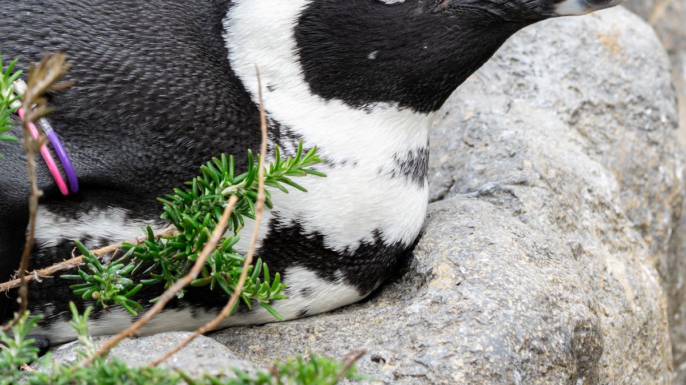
What is the distance between the camera and the pink band seen at (47, 157) (centimeters)? Tell me briefly.

Roughly 58.2 cm from the viewpoint.

What is the distance between the camera and pixel (393, 266) (centimeters)? Tell me briefly.

Roughly 66.4 cm from the viewpoint.

What is the distance between the camera and pixel (463, 34) (centimeters)? Tell me briefly.

Roughly 63.1 cm from the viewpoint.

What is the distance between the camera and pixel (77, 149) (centimeters)? Tell me briefly.

Roughly 59.5 cm from the viewpoint.

What is the distance between the camera and pixel (392, 189) (centimeters)? Tell me briefly.

Roughly 63.7 cm from the viewpoint.

Using depth, how far is pixel (463, 34) from the pink band seen at (47, 157) (centimeters)? Tell me briefly.

The distance is about 17.4 cm.

